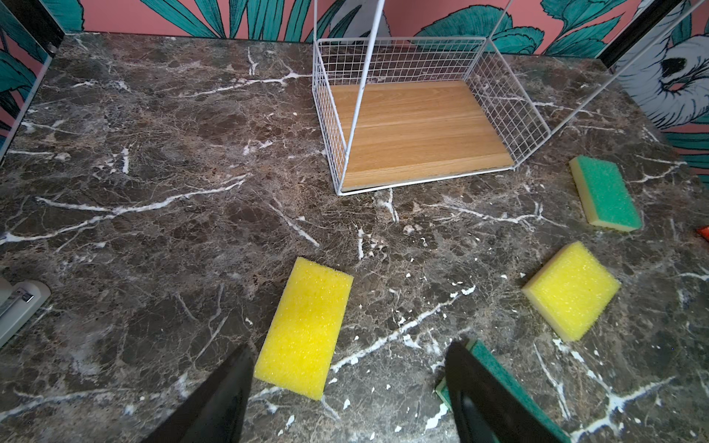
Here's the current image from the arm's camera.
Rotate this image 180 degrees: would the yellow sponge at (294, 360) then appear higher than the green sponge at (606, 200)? Yes.
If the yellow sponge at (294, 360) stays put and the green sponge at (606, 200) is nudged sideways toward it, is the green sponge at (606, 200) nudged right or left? Left.
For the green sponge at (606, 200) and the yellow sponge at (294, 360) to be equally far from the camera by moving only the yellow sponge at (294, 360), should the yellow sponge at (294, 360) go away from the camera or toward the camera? Away from the camera.
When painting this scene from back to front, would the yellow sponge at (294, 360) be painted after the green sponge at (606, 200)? Yes.
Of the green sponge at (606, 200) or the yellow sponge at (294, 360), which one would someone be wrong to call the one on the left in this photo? The green sponge.
